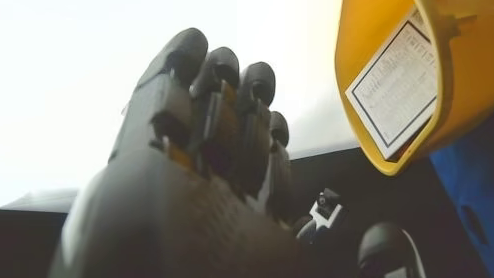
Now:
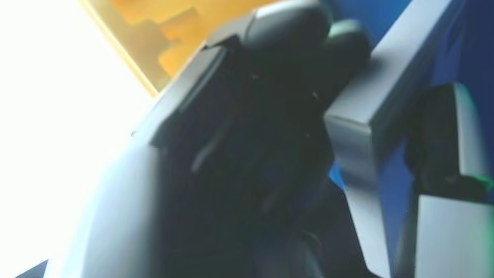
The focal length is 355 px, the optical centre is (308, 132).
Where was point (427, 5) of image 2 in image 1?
out of view
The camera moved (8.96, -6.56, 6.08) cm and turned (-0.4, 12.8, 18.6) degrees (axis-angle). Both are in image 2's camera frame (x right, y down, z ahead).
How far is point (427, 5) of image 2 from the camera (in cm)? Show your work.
Same point in image 1: out of view, so can't triangulate
Depth ≈ 12.0 cm
